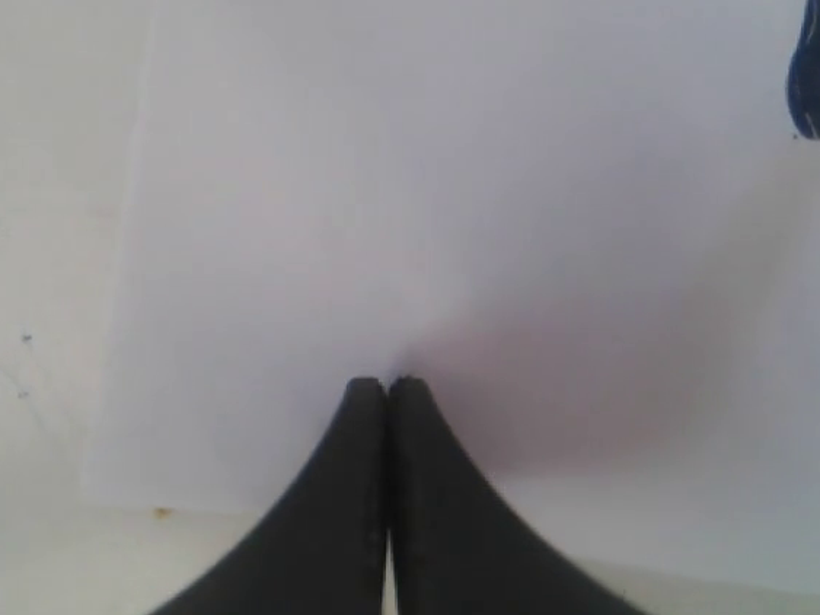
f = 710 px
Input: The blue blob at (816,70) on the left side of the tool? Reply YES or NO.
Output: NO
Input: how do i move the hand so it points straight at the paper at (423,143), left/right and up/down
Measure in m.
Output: Move 0.007 metres to the right and 0.043 metres up.
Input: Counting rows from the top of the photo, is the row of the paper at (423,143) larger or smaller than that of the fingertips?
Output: The row number is smaller for the paper at (423,143).
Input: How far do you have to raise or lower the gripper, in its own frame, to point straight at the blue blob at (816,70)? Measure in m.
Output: Nudge it 0.054 metres up.
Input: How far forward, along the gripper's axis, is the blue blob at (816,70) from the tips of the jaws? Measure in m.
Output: Around 0.039 metres forward.
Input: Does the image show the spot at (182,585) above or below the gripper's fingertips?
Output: The spot at (182,585) appears below the gripper's fingertips in the image.
